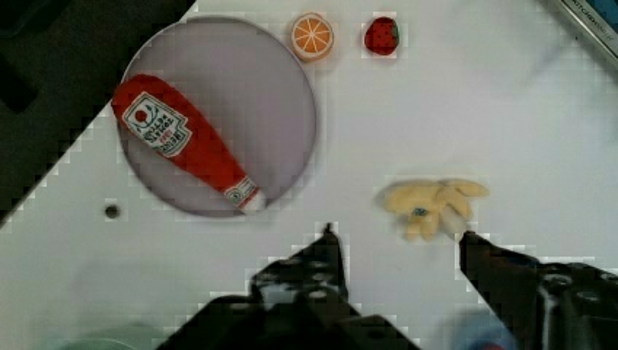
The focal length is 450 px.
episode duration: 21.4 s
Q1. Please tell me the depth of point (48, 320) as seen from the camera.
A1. Approximately 56.7 cm.

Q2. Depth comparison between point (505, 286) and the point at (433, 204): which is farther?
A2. The point at (433, 204).

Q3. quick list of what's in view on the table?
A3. plate, red ketchup bottle, orange half, strawberry, small tan figure, black gripper

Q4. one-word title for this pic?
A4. Ketchup

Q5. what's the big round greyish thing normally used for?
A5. It looks like a plate, normally used for serving or holding food.

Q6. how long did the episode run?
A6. The episode ran for 21.4 s.

